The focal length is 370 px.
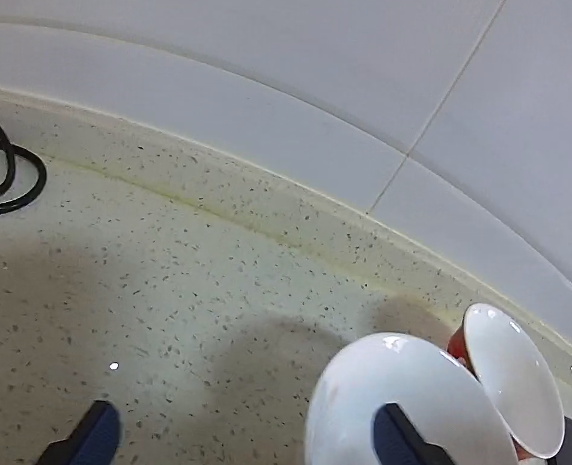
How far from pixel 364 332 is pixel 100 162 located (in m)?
0.212

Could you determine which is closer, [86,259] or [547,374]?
[86,259]

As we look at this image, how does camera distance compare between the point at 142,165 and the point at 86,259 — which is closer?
the point at 86,259

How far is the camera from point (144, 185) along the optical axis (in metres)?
0.242

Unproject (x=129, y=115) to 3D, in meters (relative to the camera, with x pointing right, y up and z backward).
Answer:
(-0.103, 0.083, -0.229)

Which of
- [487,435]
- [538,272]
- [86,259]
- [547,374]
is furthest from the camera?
[538,272]

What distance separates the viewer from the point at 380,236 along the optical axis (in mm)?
258

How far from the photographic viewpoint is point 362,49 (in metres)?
0.201

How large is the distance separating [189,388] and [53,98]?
0.724ft

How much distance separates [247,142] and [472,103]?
0.495 ft

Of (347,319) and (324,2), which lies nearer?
(324,2)

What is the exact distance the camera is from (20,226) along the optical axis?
6.76 inches

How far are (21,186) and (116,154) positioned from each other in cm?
6.8

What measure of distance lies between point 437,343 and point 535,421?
0.099 meters

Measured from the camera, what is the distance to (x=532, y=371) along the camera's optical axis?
20.6 centimetres

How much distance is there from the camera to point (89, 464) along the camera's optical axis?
0.066 m

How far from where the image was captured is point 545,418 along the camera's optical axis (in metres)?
0.175

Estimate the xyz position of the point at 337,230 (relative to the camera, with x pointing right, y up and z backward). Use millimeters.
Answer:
(36, 2, -256)

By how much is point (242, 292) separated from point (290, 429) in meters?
0.083

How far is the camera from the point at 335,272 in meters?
0.264

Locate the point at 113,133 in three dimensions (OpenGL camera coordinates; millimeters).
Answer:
(-112, 71, -224)

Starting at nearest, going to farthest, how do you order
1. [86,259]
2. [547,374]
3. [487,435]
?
[487,435]
[86,259]
[547,374]

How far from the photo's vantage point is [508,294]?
0.947 feet
